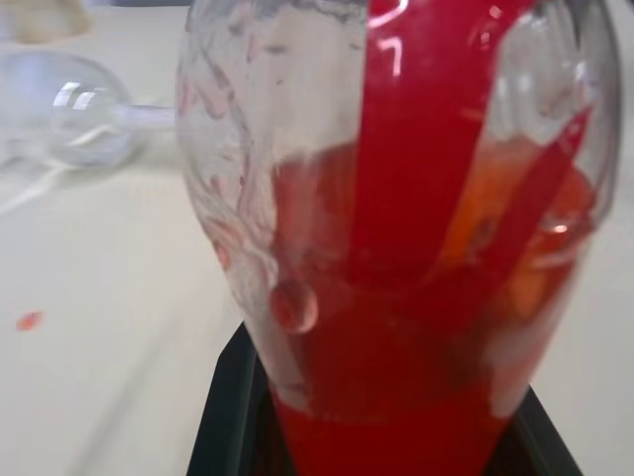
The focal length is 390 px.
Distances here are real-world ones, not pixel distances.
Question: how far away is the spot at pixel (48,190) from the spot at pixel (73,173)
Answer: 19 mm.

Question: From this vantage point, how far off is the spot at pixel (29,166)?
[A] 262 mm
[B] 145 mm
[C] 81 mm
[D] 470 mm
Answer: A

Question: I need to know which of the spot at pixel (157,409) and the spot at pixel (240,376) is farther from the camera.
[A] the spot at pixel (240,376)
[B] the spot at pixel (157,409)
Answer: B

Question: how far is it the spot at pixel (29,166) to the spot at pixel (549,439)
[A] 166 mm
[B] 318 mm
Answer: B

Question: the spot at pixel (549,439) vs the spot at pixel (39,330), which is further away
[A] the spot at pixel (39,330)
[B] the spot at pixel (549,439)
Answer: A

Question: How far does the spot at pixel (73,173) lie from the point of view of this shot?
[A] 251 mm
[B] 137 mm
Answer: A

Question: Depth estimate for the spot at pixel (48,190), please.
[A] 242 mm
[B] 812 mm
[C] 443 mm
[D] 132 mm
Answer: A

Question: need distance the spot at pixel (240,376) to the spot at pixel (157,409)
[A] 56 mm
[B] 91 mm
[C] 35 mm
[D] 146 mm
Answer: B

